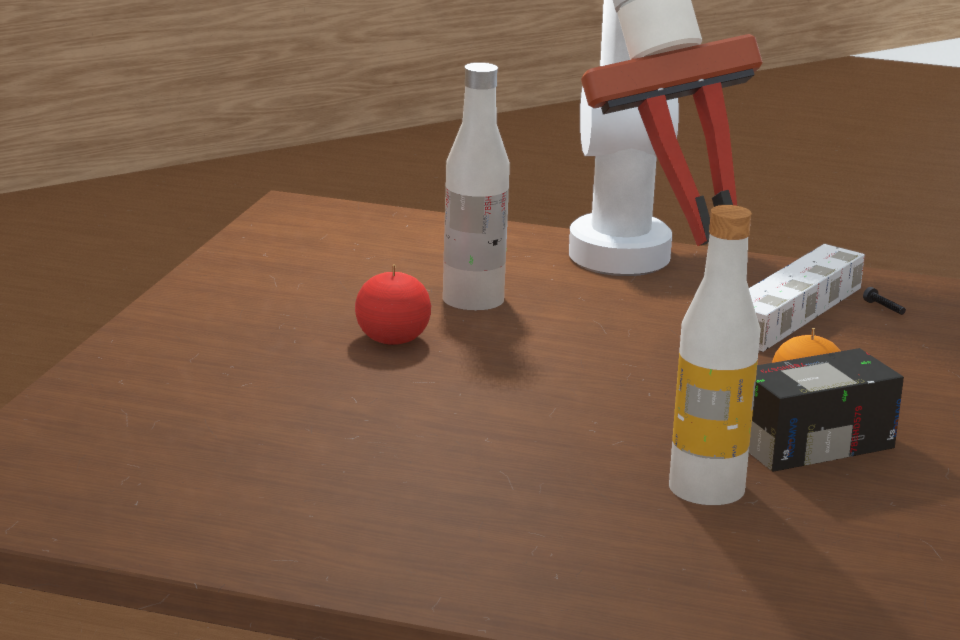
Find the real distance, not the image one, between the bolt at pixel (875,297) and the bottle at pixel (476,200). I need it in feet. 1.3 feet
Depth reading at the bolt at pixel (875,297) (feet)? 6.2 feet
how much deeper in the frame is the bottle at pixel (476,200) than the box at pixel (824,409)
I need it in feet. 0.8 feet
